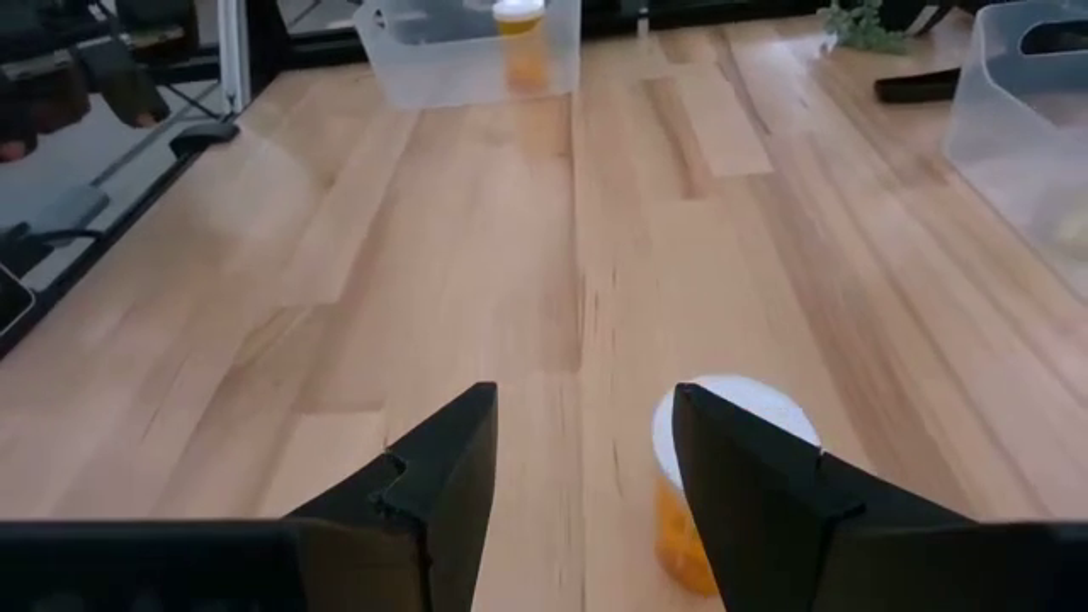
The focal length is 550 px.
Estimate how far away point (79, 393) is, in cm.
28.7
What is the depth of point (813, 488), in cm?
6.5
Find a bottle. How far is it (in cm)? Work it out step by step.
Pixel: (531, 65)
Edge pixels: (503, 48), (549, 44)
Size in the image = √((549 − 503)² + (48 − 44)²) = 46 px
True size ≈ 3.9 cm
Depth = focal length × true size ÷ size in the image = 550 × 3.9 ÷ 46 = 46.6 cm
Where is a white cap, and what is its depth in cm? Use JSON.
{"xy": [745, 391], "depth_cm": 16.4}
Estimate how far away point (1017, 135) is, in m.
0.301
